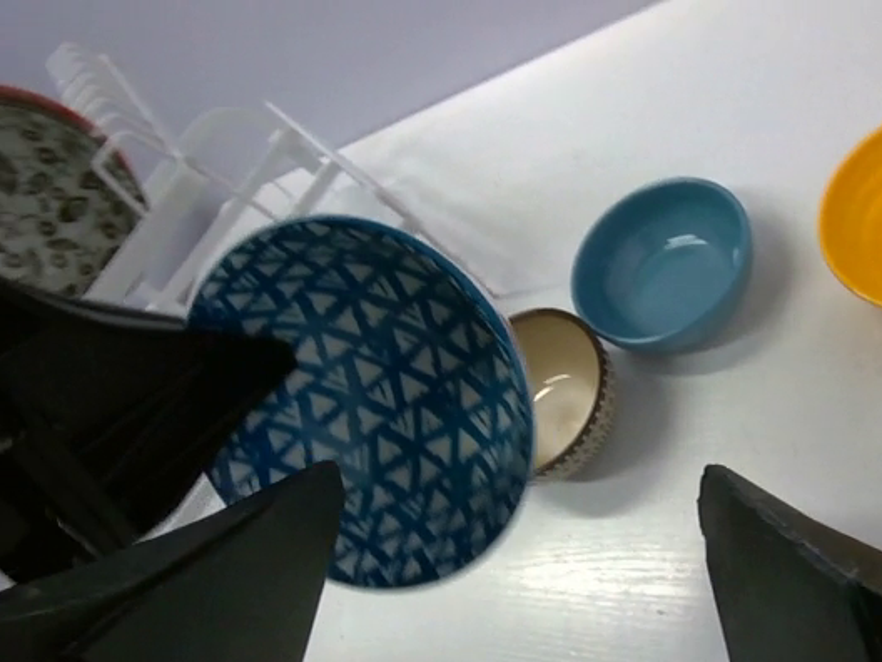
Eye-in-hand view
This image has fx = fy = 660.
<question>Suppose the picture is shown in a mirror. Does the teal bowl @ [662, 266] then appear on the left? Format: JSON</question>
<answer>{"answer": "yes"}</answer>
<question>Looking at this photo's reflection in a mirror, which side of the picture is the teal bowl @ [662, 266] on, left or right? Format: JSON</question>
<answer>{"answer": "left"}</answer>
